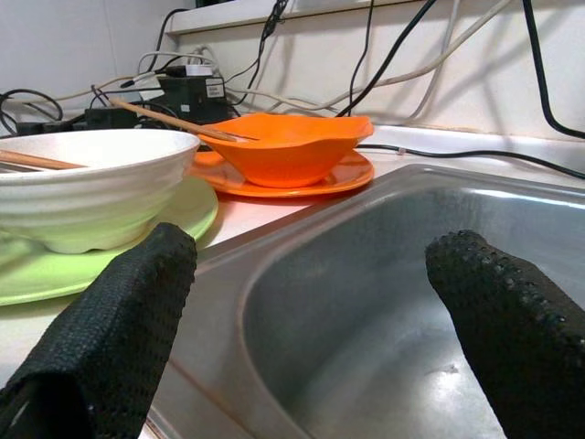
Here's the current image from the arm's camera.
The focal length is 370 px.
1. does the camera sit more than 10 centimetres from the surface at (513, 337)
No.
